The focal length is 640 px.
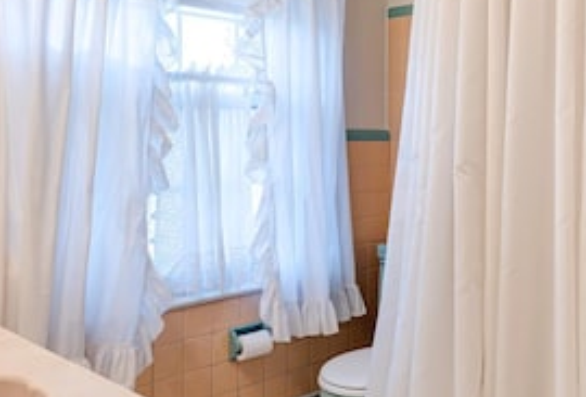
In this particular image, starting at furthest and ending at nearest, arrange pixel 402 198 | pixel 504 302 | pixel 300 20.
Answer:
1. pixel 300 20
2. pixel 402 198
3. pixel 504 302

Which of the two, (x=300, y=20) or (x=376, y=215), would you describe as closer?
(x=300, y=20)

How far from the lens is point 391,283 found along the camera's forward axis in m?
1.76

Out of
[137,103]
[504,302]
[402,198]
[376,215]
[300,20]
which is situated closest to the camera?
[504,302]

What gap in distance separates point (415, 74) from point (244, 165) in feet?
2.89

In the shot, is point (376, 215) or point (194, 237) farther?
point (376, 215)

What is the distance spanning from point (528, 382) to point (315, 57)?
4.76 feet

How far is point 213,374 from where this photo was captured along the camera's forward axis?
2.37 m

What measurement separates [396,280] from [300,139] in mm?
850

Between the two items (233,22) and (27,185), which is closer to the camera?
(27,185)

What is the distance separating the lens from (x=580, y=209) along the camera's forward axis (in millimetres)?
1328

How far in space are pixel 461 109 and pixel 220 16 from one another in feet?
3.72

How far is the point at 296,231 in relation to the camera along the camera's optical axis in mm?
2435

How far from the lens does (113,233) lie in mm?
2001

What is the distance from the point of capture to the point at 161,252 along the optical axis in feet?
7.32

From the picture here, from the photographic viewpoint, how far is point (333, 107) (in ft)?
8.25

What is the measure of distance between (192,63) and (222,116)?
0.21 m

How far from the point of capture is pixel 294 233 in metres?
2.43

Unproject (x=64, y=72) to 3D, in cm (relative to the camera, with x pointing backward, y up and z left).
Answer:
(-189, 35, 62)

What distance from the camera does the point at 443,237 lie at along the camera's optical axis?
1.56m

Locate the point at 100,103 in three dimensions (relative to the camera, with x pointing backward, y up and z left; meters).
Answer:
(-1.95, 0.28, 0.53)

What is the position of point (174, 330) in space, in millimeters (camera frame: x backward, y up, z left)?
(-2274, -435, 376)

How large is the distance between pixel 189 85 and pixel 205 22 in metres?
0.24
